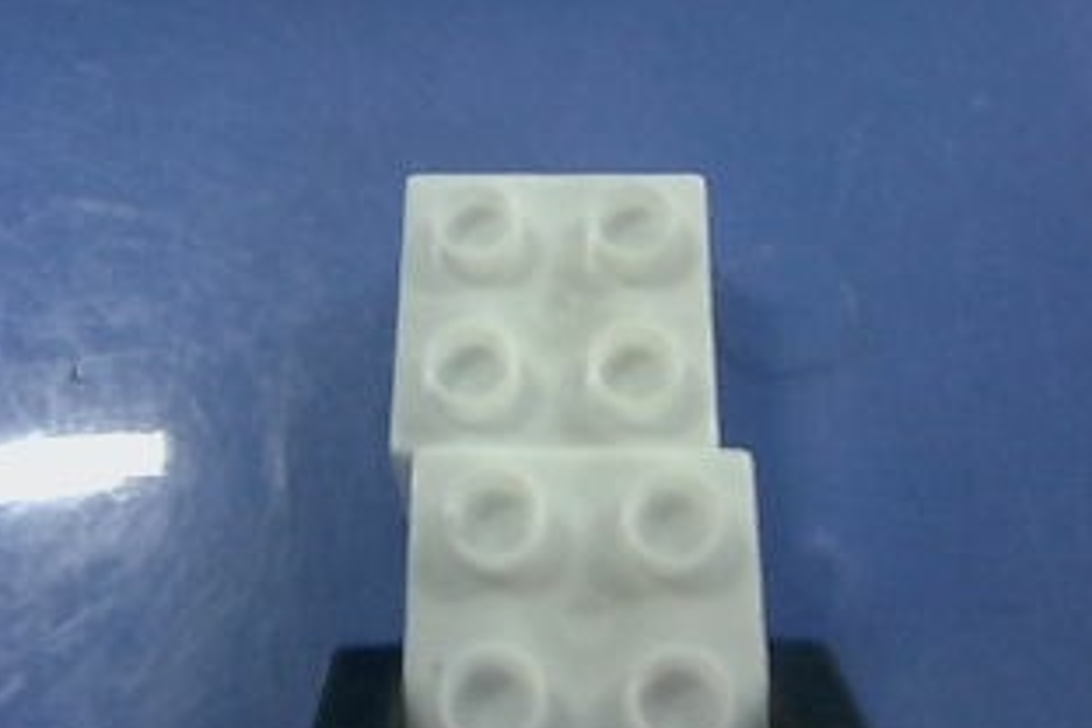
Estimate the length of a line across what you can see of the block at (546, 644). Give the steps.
Actual size ≈ 3.2 cm
Edge pixels: (404, 644), (764, 644)
Size in the image = 764 - 404 = 360 px
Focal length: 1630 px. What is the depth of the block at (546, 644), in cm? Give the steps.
Distance from the camera = focal length * actual size / size in the image = 1630 * 3.2 / 360 = 14.5 cm
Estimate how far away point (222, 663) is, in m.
0.170
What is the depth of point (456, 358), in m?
0.164
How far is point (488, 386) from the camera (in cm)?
16.3
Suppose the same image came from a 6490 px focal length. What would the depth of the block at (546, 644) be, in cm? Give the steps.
Distance from the camera = focal length * actual size / size in the image = 6490 * 3.2 / 360 = 57.7 cm
